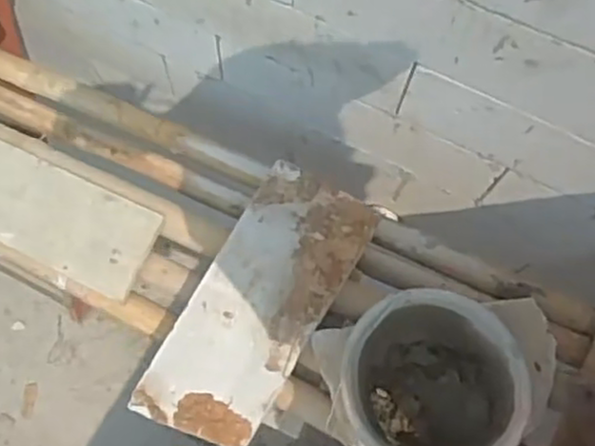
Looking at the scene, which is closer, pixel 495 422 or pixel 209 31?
pixel 495 422

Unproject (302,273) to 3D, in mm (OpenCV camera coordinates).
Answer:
(7, 84, 1220)

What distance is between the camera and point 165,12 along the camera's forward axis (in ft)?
4.781

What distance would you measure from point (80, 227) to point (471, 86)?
75.3cm

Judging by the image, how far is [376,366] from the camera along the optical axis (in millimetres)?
1159

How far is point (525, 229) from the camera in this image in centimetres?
154.9

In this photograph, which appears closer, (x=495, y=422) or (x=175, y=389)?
(x=495, y=422)

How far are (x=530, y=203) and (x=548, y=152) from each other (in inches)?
9.09

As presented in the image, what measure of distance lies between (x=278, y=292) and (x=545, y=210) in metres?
0.579

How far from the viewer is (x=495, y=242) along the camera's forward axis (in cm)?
166.0

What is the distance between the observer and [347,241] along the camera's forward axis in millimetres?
1223

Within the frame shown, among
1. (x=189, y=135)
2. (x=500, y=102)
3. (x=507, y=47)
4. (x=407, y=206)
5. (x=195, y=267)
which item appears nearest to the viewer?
(x=507, y=47)

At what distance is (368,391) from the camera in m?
1.134

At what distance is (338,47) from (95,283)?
618mm

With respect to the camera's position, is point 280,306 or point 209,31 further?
point 209,31

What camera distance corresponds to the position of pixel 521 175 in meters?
1.362

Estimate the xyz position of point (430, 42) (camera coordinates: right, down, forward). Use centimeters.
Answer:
(20.4, -27.9, 111.4)

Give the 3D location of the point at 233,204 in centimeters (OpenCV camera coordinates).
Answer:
(-13.1, -3.7, 146.2)

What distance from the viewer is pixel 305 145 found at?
1700mm

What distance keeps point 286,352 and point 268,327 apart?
49 mm

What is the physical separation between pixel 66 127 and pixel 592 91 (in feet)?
3.325

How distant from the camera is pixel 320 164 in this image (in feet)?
5.677

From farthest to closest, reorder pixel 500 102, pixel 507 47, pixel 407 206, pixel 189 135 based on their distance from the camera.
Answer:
1. pixel 407 206
2. pixel 189 135
3. pixel 500 102
4. pixel 507 47
